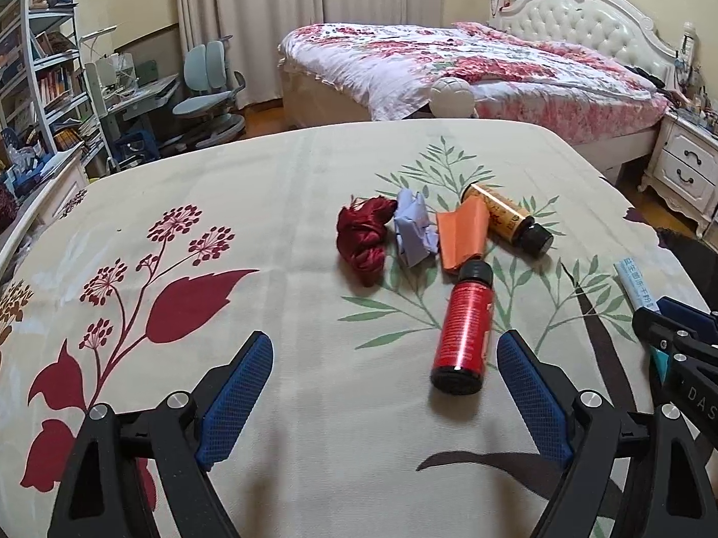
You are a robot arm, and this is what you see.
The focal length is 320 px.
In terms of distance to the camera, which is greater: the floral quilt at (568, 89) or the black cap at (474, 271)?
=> floral quilt
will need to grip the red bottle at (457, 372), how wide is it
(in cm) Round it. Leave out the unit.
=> 2
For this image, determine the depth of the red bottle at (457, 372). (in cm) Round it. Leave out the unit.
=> 12
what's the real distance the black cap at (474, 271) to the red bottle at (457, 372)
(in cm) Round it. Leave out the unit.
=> 6
